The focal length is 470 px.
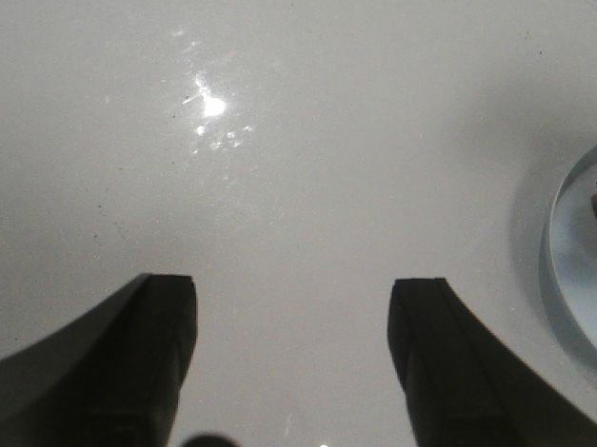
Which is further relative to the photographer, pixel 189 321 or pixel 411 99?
pixel 411 99

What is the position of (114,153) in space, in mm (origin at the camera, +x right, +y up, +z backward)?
(-129, 49, -328)

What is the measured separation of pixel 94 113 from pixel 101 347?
29.3 cm

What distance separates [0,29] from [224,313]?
10.81 inches

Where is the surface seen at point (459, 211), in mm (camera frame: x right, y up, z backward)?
(113, 8, -330)

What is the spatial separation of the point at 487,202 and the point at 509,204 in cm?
1.5

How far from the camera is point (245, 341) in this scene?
0.300 meters

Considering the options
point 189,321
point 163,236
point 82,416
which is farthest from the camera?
point 163,236

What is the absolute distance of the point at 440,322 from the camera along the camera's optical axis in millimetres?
95

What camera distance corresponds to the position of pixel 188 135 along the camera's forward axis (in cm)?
33.4

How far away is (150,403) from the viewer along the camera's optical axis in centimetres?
7.8

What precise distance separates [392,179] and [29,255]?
249mm

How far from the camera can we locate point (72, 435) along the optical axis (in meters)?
0.074

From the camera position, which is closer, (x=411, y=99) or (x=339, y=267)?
(x=339, y=267)

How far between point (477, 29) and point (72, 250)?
34.4cm

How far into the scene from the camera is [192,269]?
31.0 cm

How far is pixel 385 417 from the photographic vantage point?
292 mm

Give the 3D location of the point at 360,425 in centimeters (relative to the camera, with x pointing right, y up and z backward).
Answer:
(3.7, -12.2, -29.1)

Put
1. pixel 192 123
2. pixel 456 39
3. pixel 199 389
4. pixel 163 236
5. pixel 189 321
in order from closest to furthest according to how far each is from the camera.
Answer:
1. pixel 189 321
2. pixel 199 389
3. pixel 163 236
4. pixel 192 123
5. pixel 456 39

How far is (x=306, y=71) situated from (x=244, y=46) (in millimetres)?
52

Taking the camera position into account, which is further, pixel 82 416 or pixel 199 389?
pixel 199 389

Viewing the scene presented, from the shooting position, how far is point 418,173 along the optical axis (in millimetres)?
335

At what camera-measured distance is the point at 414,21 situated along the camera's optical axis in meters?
0.369
